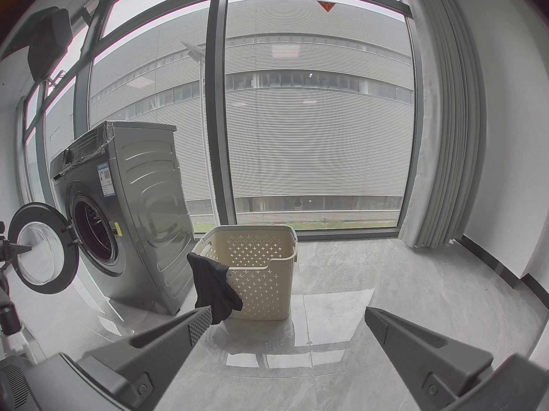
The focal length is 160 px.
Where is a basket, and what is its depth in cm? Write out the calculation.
Position in the image: (259, 255)
Endpoints: (244, 319), (245, 225)
Apparent size = sqrt((245 - 244)^2 + (319 - 225)^2) = 94 px
Actual size ≈ 41.9 cm
Depth = focal length * actual size / apparent size = 160 * 41.9 / 94 = 71.3 cm
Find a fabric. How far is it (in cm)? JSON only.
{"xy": [424, 218], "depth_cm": 97.8}
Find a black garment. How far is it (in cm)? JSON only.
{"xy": [214, 293], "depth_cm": 52.6}
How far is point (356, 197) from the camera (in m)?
1.239
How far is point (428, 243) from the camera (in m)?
1.053
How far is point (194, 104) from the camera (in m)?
0.875
